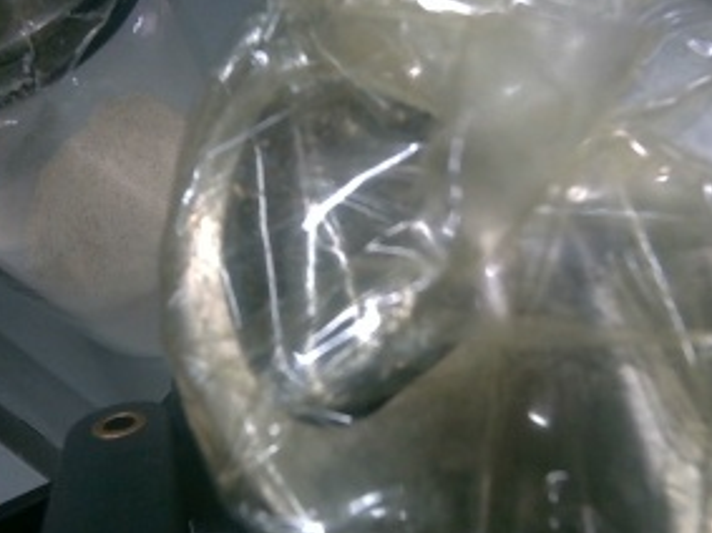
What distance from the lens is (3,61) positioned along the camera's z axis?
0.277 ft

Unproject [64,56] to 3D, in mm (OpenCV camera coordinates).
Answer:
(-37, -27, 74)

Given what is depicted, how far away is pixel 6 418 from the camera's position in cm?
15.2

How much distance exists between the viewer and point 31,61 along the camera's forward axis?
87 millimetres

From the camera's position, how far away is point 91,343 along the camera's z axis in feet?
0.528

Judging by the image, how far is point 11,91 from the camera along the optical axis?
0.272 ft

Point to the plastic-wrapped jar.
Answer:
(542, 287)

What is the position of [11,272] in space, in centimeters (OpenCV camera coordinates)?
(-9.7, 0.2, 16.6)

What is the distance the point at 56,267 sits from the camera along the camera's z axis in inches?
6.42

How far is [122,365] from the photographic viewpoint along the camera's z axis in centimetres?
15.4

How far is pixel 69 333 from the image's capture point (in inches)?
6.41
